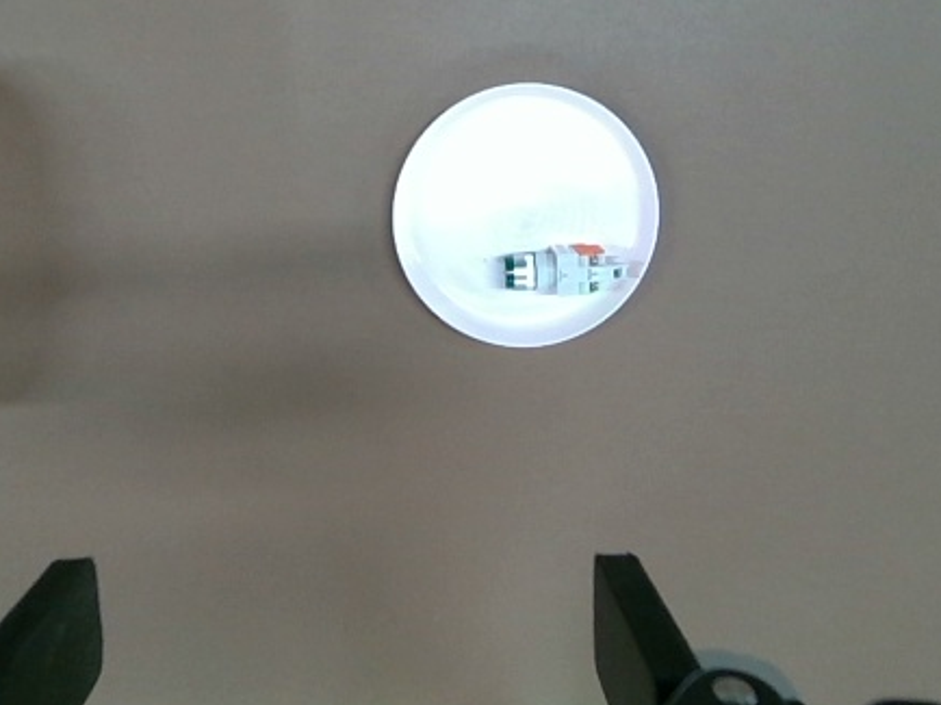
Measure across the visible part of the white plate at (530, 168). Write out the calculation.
True span ~ 18.5 cm
Edges: (466, 333), (584, 96)
Apparent span = sqrt((584 - 466)**2 + (333 - 96)**2) = 265 px
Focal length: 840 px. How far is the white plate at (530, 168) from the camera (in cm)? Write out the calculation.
Depth = focal length * true span / apparent span = 840 * 18.5 / 265 = 58.6 cm
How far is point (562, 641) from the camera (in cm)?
65.7
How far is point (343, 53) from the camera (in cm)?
58.5
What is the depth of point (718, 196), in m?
0.594
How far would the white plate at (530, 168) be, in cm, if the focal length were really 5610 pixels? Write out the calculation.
Depth = focal length * true span / apparent span = 5610 * 18.5 / 265 = 391.6 cm
